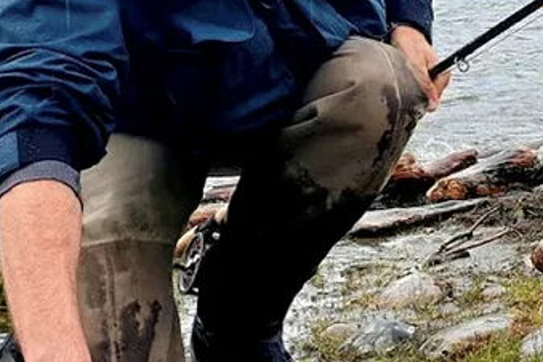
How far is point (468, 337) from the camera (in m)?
4.238
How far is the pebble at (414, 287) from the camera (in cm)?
521.5
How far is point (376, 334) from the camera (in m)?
4.633
